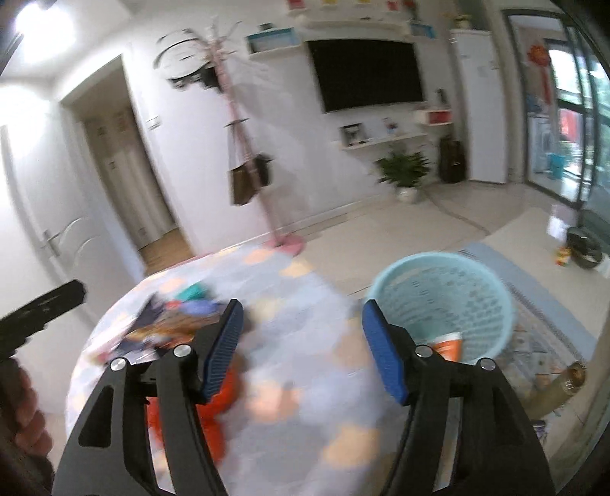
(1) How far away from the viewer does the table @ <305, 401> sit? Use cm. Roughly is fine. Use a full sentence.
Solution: The range from the camera to the table @ <305, 401> is 19 cm.
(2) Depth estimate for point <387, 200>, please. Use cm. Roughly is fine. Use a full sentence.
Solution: Seen from the camera, point <387, 200> lies at a depth of 207 cm.
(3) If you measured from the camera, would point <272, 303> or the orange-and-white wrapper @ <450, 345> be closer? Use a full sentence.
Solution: When point <272, 303> and the orange-and-white wrapper @ <450, 345> are compared by distance to the camera, the closer is point <272, 303>.
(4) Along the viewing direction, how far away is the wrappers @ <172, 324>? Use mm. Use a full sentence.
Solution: Seen from the camera, the wrappers @ <172, 324> lies at a depth of 222 mm.
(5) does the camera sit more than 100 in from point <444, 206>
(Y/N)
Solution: N
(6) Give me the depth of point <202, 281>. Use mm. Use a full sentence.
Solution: The distance from the camera to point <202, 281> is 399 mm.
